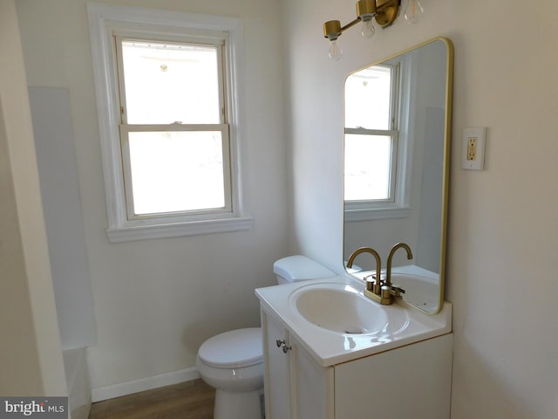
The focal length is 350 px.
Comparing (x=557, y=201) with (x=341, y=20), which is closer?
(x=557, y=201)

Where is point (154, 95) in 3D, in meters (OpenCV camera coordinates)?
(-0.74, -0.68, 2.08)

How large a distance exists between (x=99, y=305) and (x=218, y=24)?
1.80 meters

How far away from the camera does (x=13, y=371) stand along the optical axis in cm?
104

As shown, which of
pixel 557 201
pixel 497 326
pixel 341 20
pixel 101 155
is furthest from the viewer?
pixel 101 155

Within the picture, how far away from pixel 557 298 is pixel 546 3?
717mm

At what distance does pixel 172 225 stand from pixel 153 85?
0.84 metres

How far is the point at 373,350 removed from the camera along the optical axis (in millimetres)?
1085

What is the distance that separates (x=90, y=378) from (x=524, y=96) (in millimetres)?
2492

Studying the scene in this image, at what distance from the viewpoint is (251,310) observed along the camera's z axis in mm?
2389

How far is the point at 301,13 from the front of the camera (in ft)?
6.39

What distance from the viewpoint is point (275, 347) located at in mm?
1469

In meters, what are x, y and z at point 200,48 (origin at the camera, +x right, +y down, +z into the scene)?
(-0.48, -0.99, 2.15)

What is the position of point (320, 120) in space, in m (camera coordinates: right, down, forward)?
(0.22, -0.48, 1.87)

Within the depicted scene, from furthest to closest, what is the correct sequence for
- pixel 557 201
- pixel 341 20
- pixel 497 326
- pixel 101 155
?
pixel 101 155 → pixel 341 20 → pixel 497 326 → pixel 557 201

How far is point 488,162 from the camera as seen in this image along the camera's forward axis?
1.01 m

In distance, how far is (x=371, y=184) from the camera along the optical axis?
1537 mm

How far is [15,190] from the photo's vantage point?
983 mm

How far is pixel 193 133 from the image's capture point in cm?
219

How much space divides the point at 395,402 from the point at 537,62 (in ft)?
3.50

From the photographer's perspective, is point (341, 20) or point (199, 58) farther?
point (199, 58)

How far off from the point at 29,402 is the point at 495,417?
1.42 m

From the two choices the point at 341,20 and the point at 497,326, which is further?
the point at 341,20
